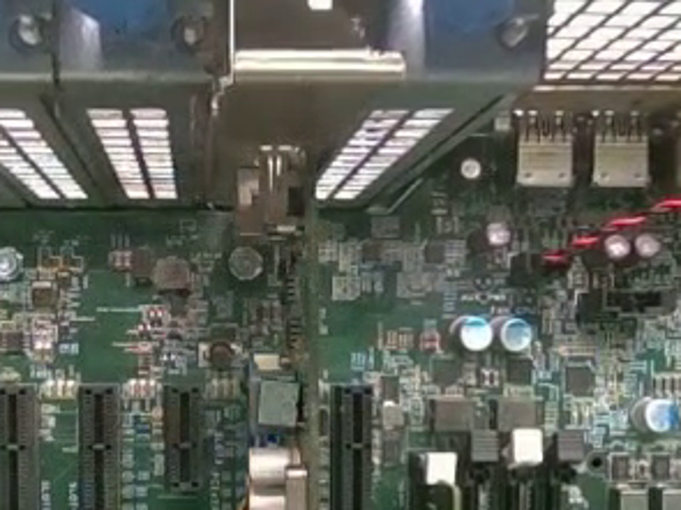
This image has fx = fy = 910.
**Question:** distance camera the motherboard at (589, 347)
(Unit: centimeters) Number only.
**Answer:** 23.5

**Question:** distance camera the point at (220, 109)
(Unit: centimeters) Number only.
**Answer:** 12.9

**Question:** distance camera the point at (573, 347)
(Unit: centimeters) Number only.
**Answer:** 23.4

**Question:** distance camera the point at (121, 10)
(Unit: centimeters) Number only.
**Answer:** 10.8

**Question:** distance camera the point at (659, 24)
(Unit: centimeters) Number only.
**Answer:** 16.4

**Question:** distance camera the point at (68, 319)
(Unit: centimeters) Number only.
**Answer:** 21.5

